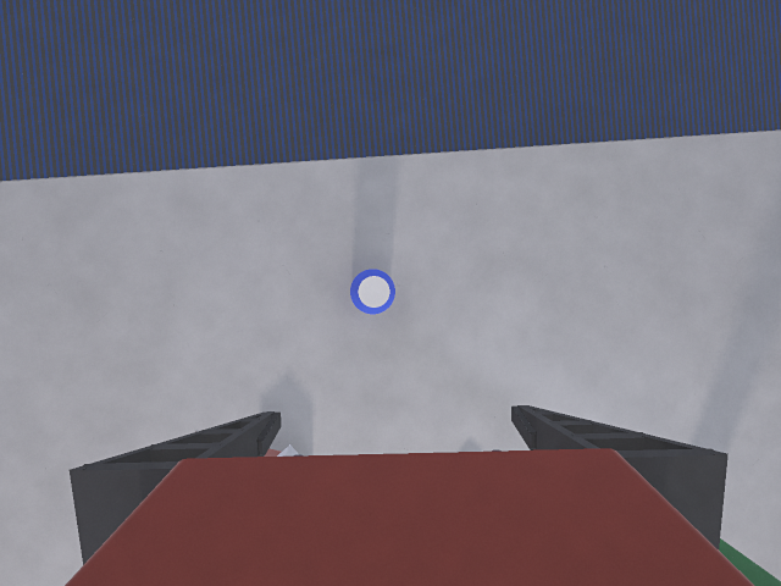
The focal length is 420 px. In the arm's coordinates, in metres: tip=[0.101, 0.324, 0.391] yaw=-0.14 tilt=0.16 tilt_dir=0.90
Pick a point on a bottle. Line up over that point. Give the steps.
Bottle: at (372, 291)
Going straight down, the gripper lands at: (368, 321)
Error right in the image ≈ 0.003 m
Error up in the image ≈ 0.038 m
Image right, in the arm's axes = (cos(yaw), sin(yaw)) = (cos(-0.14), sin(-0.14)) = (0.990, -0.140)
Image up, in the arm's axes = (-sin(yaw), cos(yaw)) = (0.140, 0.990)
Move = error right × image right + error up × image up = 0.003 × (0.990, -0.140) + 0.038 × (0.140, 0.990) = (0.008, 0.037) m
Target = tip + move = (0.101, 0.324) + (0.008, 0.037) = (0.109, 0.361) m
Distance to move = √(0.008² + 0.037²) = 0.038 m
Already lined up (within 0.02 m)? 0.038 ≥ 0.02, so no
